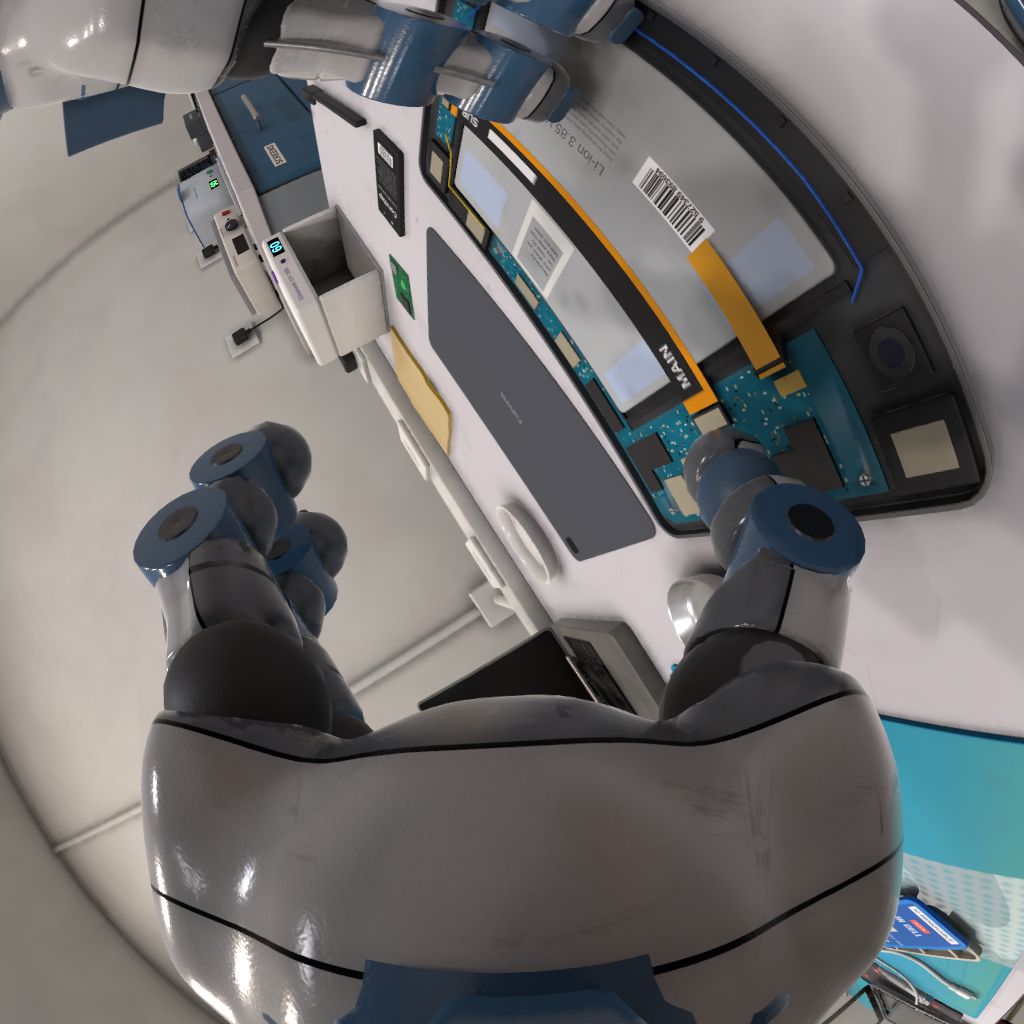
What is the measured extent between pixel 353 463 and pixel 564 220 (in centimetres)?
90.6

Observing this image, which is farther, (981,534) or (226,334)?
(226,334)

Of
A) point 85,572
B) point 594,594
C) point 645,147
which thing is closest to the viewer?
point 645,147

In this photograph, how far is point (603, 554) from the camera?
0.30 meters

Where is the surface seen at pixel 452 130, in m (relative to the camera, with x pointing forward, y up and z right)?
(0.148, 0.178, -0.028)

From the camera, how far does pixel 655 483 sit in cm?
18.8

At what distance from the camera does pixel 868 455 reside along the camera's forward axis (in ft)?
0.28

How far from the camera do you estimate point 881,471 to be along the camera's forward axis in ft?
0.28

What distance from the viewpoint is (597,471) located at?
0.787ft

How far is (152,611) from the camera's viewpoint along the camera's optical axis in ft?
2.64

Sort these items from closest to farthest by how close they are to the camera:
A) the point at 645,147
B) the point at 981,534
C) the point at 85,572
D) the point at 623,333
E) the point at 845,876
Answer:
the point at 845,876 → the point at 981,534 → the point at 645,147 → the point at 623,333 → the point at 85,572

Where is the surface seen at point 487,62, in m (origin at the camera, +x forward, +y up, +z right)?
(0.063, 0.105, -0.006)

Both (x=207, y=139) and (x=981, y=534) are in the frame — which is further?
(x=207, y=139)

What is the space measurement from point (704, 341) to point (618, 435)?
8.1cm

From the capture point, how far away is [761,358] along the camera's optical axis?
9.9cm

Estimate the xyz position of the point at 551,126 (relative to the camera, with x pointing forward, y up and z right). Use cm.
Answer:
(10.6, 12.9, 1.3)

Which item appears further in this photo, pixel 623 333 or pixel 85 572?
pixel 85 572

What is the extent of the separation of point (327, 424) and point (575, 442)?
87.2cm

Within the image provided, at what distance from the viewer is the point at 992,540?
60 millimetres

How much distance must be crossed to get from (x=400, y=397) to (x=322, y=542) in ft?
1.78

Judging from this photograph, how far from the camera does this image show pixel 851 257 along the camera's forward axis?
0.205 feet

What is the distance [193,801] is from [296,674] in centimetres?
2.2

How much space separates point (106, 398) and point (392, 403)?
103.0cm
